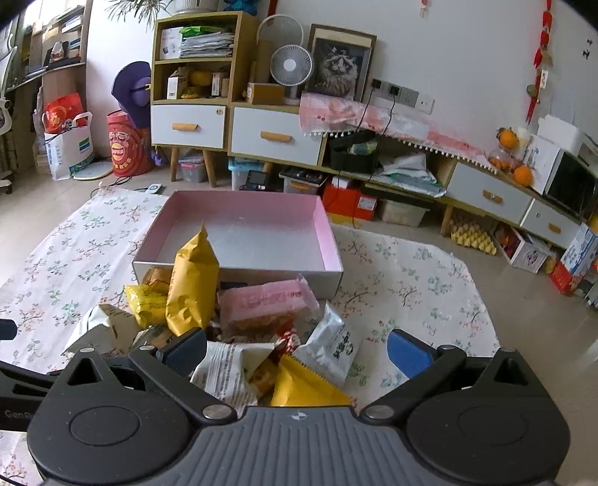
[INFO] farther-by the spot at [306, 110] vs the crinkled foil snack packets near [239, 321]: 67 cm
[INFO] distance from camera to the spot at [98, 80]: 105 cm
[INFO] viewer distance to the spot at [75, 248]: 34 cm
[INFO] depth gap the spot at [154, 108] vs the spot at [286, 354]: 70 cm
[INFO] lens-to-spot at [175, 80] distance: 89 cm
[INFO] depth to the spot at [276, 27]: 87 cm
